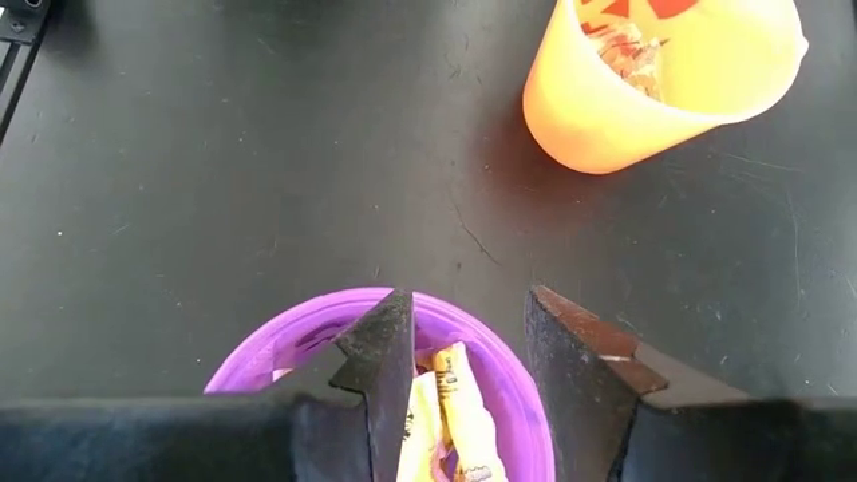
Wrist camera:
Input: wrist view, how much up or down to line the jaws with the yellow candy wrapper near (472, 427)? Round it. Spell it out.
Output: down by nine centimetres
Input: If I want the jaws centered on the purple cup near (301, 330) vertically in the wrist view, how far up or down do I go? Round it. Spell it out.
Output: down by four centimetres
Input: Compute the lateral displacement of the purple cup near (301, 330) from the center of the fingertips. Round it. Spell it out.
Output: left by six centimetres
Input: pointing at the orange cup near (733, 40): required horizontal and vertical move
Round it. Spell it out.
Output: right by nineteen centimetres / up by eight centimetres
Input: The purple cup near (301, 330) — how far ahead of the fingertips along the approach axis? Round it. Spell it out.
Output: six centimetres
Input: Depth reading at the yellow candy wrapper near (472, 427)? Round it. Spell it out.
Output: twenty centimetres
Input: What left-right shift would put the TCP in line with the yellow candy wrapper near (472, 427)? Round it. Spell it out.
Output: right by one centimetre
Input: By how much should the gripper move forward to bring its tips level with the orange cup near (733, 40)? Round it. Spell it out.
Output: twenty-two centimetres
